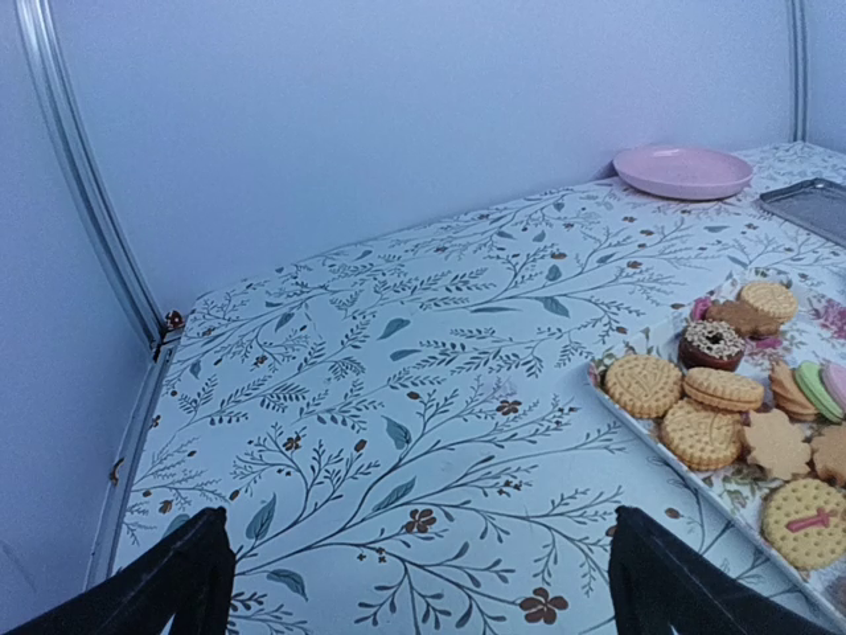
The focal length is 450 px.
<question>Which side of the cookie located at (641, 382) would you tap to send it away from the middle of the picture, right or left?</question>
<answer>left</answer>
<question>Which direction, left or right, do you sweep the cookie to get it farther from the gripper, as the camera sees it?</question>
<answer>right</answer>
